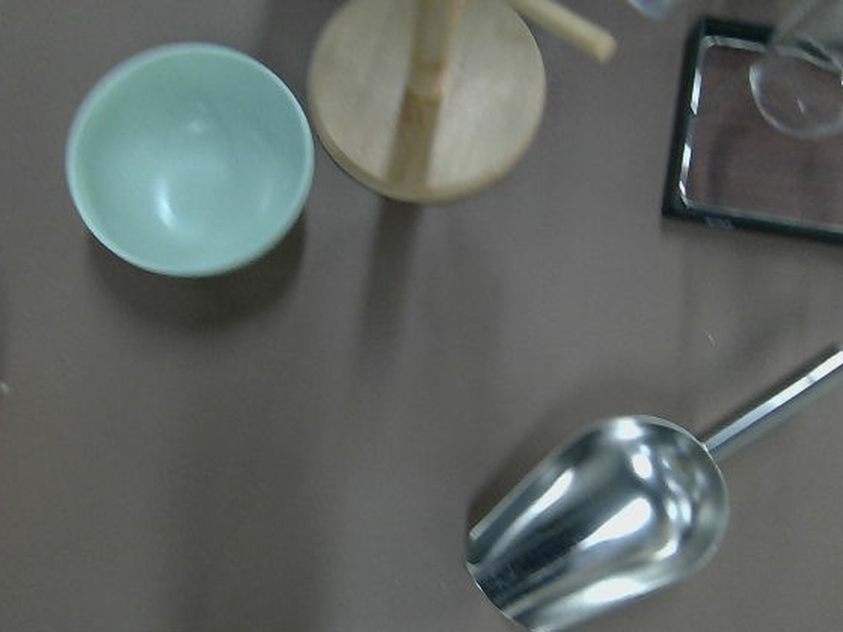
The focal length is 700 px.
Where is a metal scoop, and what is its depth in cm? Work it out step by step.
Pixel: (620, 513)
Endpoints: (642, 417), (704, 563)
Apparent size = sqrt((704 - 642)^2 + (563 - 417)^2) = 159 px
True size: about 8.5 cm
Depth = focal length * true size / apparent size = 700 * 8.5 / 159 = 37.4 cm
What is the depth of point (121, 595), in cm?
41.1
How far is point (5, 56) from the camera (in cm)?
44.8
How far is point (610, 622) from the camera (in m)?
0.410
